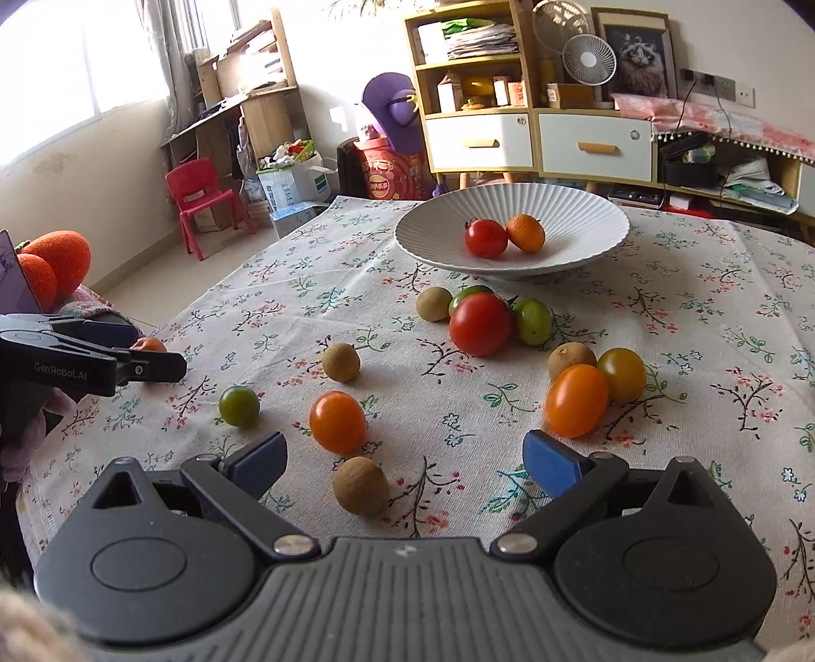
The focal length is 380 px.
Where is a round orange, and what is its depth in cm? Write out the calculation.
Position in the image: (337, 423)
Opposite edges: (313, 436), (363, 410)
Size in pixels = sqrt((363 - 313)^2 + (436 - 410)^2) = 56 px
Real size ≈ 3.0 cm
Depth = focal length * real size / size in pixels = 380 * 3.0 / 56 = 20.4 cm
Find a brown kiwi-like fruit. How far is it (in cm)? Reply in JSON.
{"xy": [570, 355], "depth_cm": 19.5}
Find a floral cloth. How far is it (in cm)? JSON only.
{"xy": [714, 302], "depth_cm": 22.8}
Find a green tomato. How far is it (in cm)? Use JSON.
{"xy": [239, 403], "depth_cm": 22.3}
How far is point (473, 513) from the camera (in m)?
0.157
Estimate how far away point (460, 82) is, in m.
1.082
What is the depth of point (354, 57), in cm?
132.9
